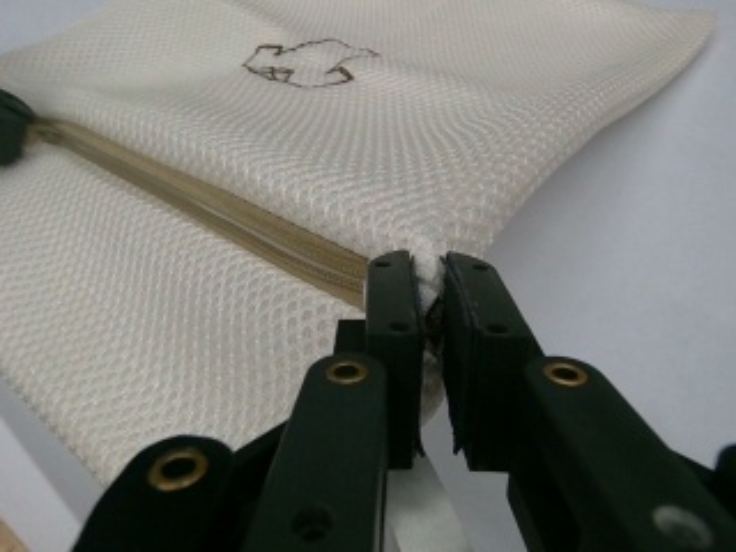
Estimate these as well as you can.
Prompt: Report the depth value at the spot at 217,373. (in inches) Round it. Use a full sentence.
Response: The distance from the camera to the spot at 217,373 is 4 inches.

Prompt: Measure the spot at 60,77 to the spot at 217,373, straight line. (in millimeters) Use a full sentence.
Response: distance from the spot at 60,77 to the spot at 217,373 is roughly 200 millimeters

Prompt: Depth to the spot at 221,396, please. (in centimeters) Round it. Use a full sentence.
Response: The range from the camera to the spot at 221,396 is 11 centimeters.

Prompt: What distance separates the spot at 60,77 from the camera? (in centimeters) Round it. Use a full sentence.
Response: From where the picture was taken, the spot at 60,77 is about 24 centimeters away.

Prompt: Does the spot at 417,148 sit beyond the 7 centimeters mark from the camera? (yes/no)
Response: Yes

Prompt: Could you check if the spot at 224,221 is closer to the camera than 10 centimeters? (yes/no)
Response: No

